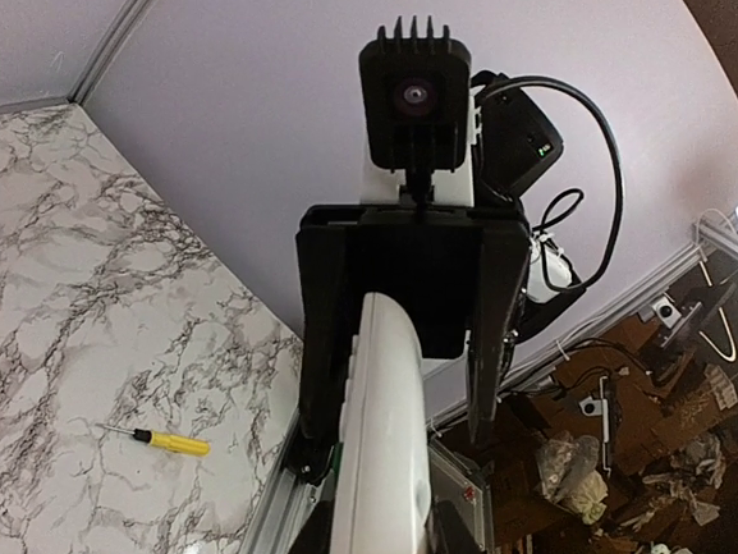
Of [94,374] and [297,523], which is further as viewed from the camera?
[297,523]

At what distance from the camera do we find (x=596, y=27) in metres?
0.55

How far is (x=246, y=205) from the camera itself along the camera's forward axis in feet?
2.47

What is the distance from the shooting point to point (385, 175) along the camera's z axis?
191 mm

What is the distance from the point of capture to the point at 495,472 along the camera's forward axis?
6.972ft

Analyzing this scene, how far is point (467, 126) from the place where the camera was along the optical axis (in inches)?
5.68

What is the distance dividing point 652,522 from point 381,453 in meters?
3.75

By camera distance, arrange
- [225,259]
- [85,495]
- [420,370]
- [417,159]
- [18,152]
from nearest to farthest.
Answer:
1. [420,370]
2. [417,159]
3. [85,495]
4. [18,152]
5. [225,259]

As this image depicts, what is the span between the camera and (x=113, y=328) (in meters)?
0.49

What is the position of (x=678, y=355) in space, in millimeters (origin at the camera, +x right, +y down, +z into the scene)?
(503, 122, 571)

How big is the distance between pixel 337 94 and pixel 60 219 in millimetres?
468

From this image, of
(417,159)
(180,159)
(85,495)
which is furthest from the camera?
(180,159)

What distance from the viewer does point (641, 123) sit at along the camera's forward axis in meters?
0.60

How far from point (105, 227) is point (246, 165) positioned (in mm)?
266

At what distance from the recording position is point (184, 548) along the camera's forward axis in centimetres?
37.6

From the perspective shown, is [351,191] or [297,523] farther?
[351,191]

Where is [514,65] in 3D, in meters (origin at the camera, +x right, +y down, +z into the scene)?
(0.228, -0.336, 0.604)

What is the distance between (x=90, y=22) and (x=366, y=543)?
0.86 metres

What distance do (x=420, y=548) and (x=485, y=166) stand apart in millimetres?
201

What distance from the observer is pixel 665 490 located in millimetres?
2392

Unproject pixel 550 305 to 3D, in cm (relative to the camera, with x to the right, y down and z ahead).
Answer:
(21.0, 3.1, 46.9)

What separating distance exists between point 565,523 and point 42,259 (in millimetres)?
3156

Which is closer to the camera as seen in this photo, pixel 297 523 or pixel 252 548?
pixel 252 548
